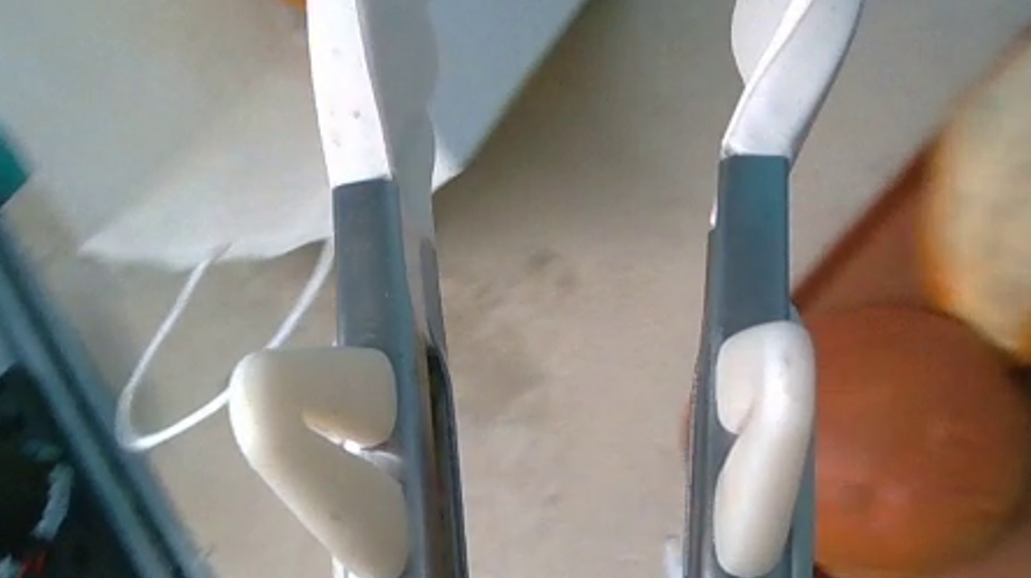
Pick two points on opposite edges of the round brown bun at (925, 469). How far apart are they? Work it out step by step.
Physical size ≈ 8.6 cm
Edges: (920, 308), (929, 570)
Size in pixels = sqrt((929 - 920)^2 + (570 - 308)^2) = 262 px
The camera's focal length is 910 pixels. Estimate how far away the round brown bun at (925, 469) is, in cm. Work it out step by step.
Distance = focal length * physical size / size in pixels = 910 * 8.6 / 262 = 29.9 cm
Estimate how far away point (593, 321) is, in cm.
40.0
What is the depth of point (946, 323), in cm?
30.2
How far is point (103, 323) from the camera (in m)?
0.532
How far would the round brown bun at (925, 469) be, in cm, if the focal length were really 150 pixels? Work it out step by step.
Distance = focal length * physical size / size in pixels = 150 * 8.6 / 262 = 4.9 cm
